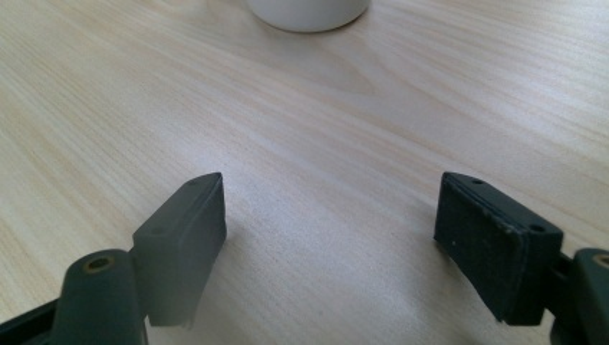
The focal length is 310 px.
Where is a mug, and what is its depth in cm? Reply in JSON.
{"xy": [303, 16], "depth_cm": 15.3}
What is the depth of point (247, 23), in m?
0.17
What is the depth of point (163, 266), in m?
0.06
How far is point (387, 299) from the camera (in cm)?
9.7
